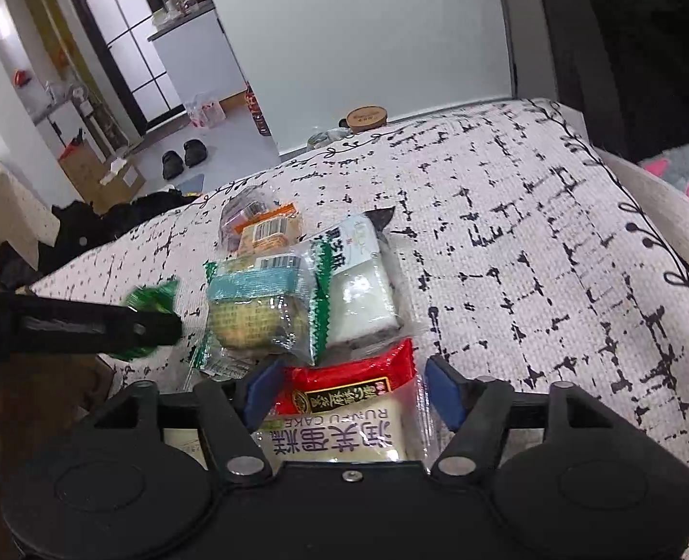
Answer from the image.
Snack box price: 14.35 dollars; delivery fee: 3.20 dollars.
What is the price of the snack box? 14.35 dollars
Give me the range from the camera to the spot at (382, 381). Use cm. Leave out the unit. 12.7
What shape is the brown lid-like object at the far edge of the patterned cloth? It is round.
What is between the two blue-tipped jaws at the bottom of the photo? A packaged snack with red and cream wrapping is between the jaws.
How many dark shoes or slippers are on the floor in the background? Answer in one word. Two
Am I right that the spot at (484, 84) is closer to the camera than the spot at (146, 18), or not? yes
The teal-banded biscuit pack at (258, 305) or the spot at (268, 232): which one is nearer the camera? teal-banded biscuit pack
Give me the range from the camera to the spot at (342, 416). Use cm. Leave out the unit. 12.3
